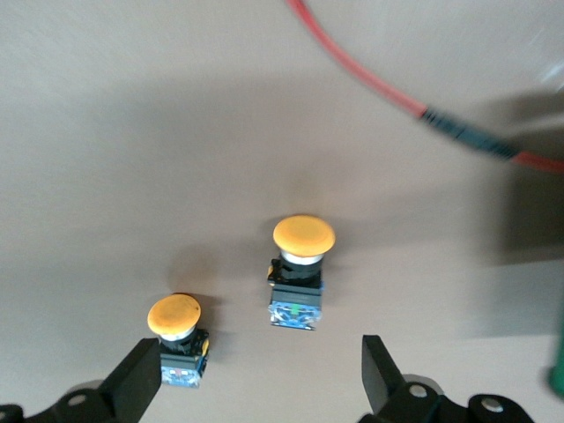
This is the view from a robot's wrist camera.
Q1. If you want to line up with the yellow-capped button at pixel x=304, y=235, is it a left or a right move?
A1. right

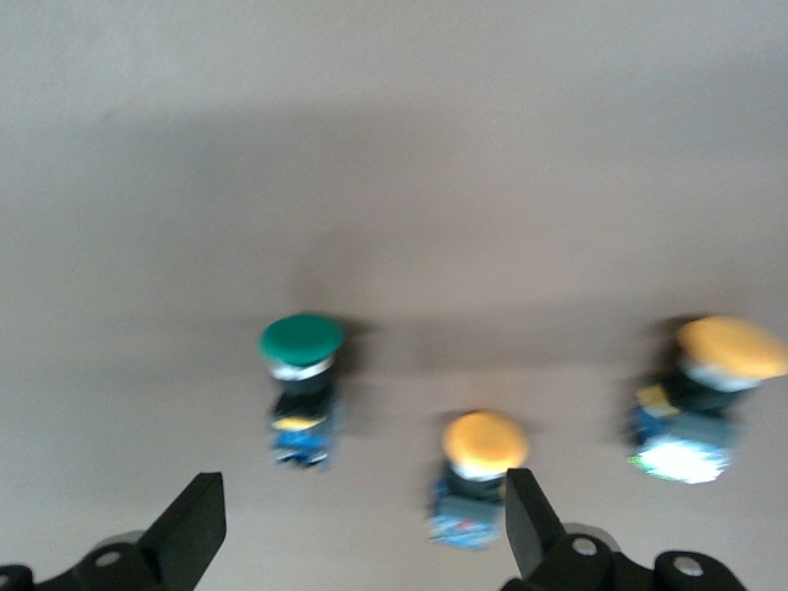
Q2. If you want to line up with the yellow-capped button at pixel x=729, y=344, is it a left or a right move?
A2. right

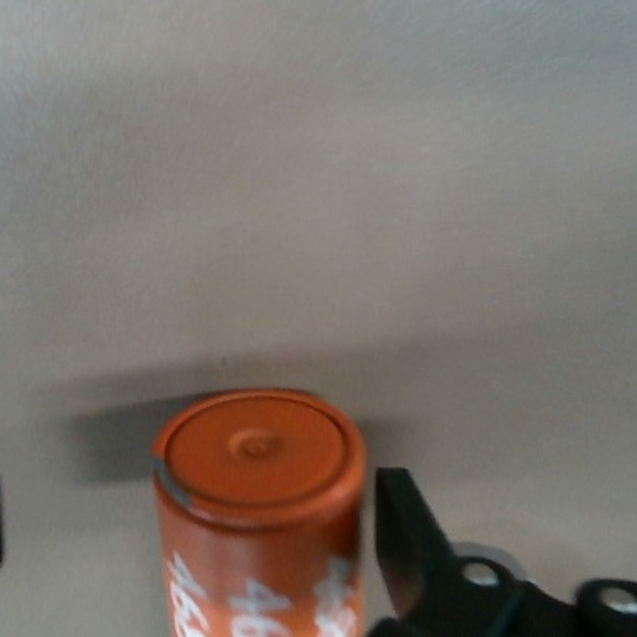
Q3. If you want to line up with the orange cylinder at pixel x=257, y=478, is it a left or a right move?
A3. right

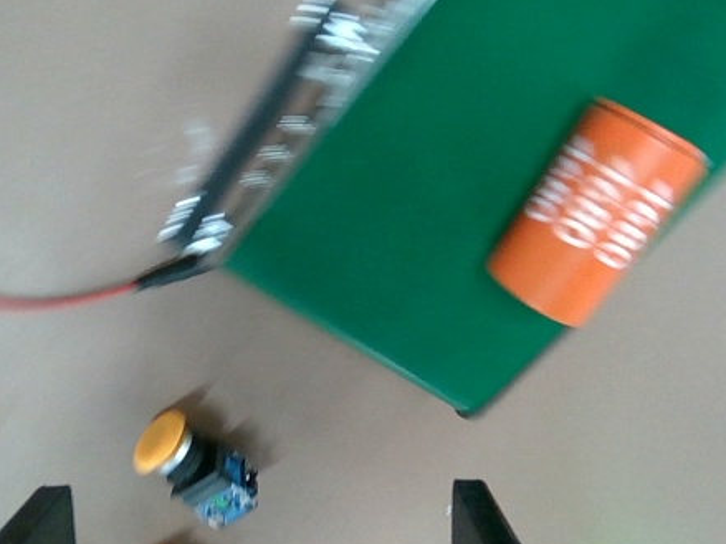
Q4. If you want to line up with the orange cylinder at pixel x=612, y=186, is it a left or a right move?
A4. right

